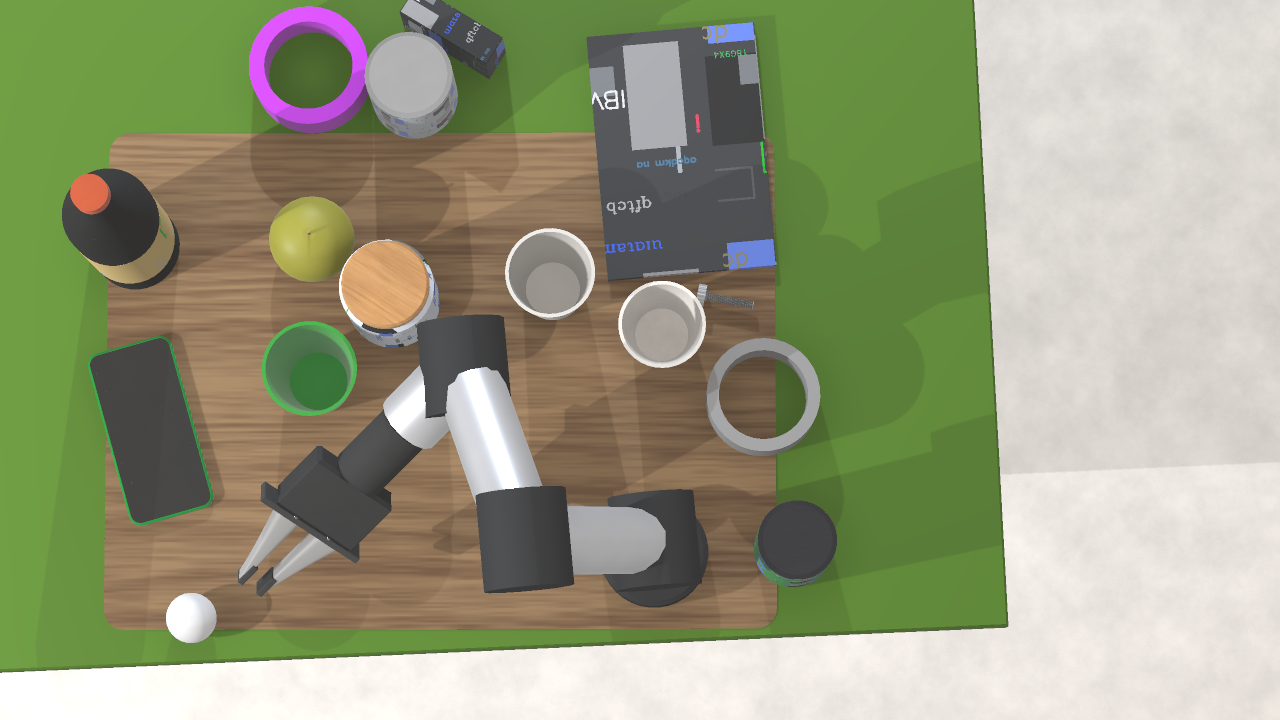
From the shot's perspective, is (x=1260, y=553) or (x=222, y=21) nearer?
(x=222, y=21)

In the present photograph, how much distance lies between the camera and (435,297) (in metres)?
3.44

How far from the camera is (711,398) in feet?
11.35

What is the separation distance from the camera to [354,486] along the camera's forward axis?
10.863 feet

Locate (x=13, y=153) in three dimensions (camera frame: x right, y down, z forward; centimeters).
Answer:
(-54.4, -17.9, 353.1)

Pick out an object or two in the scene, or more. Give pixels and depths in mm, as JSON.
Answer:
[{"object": "cup", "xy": [550, 273], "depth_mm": 3515}, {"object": "phone", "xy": [150, 430], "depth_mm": 3495}]

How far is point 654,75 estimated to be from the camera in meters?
3.53

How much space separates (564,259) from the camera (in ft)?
11.47

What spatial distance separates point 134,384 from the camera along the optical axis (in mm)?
3499

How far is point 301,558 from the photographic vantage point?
336.3 centimetres

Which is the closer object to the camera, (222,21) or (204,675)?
(222,21)

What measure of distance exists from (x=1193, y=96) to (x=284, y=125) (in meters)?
1.22

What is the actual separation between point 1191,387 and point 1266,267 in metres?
0.15

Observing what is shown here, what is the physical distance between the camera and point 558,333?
351.3 cm

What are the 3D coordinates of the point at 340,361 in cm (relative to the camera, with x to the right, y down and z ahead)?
(-25.8, 0.1, 350.3)

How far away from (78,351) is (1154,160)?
134.2cm

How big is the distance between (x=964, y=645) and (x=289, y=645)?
102.8 centimetres

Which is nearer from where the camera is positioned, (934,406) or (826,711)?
(934,406)
